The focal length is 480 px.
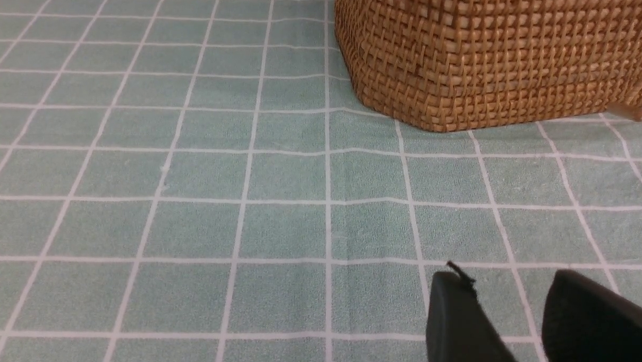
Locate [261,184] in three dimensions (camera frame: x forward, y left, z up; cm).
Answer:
(28.1, 3.5, -0.2)

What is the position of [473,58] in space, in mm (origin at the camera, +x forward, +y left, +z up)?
(281, -89, 71)

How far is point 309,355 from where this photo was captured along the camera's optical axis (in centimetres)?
20.9

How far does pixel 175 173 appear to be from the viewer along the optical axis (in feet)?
0.938

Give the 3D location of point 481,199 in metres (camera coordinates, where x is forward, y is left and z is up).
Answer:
(0.278, -0.093, -0.011)

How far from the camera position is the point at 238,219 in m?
0.262

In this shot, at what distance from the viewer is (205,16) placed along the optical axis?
421 mm

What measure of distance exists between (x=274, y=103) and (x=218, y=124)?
4.3 cm

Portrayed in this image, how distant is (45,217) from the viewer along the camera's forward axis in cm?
25.9

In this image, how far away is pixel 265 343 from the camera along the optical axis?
213mm

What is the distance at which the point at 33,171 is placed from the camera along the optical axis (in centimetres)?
28.4

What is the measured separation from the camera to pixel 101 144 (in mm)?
302

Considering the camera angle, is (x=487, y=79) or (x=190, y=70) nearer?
(x=487, y=79)

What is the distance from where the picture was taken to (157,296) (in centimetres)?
22.8

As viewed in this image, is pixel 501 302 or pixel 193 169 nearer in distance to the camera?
pixel 501 302

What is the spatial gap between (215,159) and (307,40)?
15.6cm

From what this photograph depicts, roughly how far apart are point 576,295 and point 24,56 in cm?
40.6

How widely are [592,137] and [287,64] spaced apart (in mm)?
220

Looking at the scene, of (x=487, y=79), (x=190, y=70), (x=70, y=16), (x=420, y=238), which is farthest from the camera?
(x=70, y=16)

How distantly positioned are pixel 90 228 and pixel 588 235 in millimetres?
267

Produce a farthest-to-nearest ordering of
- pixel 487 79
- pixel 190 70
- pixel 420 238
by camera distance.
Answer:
pixel 190 70, pixel 487 79, pixel 420 238

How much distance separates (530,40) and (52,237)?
28.5cm
